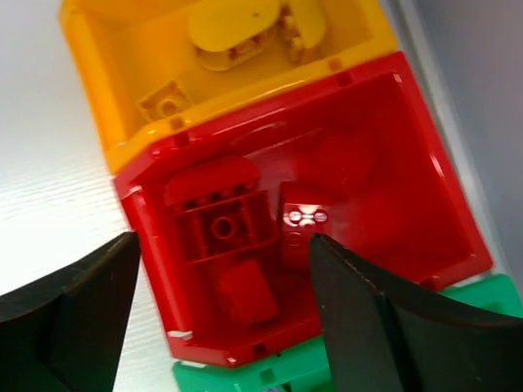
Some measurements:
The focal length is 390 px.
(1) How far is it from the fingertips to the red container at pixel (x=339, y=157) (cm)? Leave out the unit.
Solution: 13.9
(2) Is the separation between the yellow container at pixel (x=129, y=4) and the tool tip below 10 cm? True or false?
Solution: false
